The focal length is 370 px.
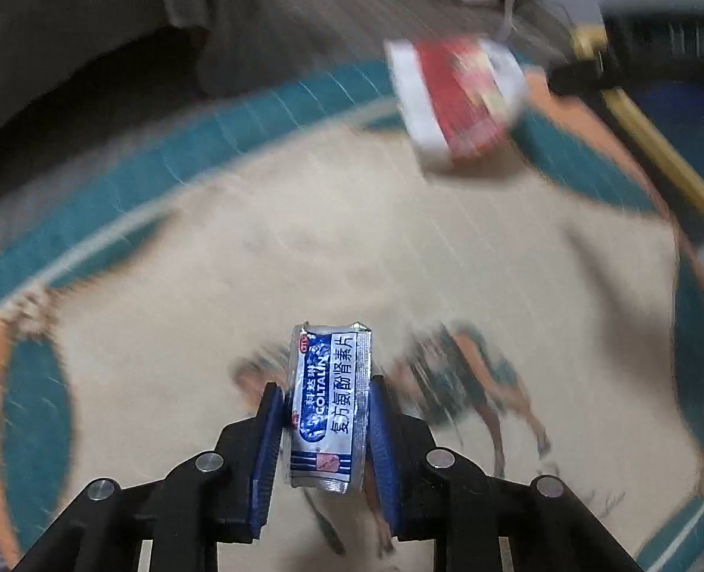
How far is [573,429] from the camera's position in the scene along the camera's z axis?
0.481 ft

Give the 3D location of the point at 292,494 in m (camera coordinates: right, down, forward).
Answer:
(-0.024, 0.089, 0.137)

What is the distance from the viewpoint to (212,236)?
17.6cm

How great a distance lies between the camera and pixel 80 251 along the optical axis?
165 millimetres

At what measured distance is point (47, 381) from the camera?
0.14 m

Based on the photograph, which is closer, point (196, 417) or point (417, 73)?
point (196, 417)

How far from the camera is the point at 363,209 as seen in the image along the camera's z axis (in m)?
0.19

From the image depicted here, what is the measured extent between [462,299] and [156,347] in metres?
0.15

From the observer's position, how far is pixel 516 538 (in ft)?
0.19

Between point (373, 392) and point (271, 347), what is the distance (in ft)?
0.23

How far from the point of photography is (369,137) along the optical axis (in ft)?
0.65

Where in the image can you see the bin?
[648,134]

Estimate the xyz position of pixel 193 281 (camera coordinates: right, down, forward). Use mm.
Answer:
(-77, -3, 169)

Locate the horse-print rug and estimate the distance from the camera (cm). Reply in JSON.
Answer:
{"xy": [267, 242], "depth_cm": 17.8}

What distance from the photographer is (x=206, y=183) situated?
0.18 metres

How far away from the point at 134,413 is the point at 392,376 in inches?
4.85

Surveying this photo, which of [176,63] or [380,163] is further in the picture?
[176,63]

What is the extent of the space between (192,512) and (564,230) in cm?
21.3

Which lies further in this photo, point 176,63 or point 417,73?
point 176,63
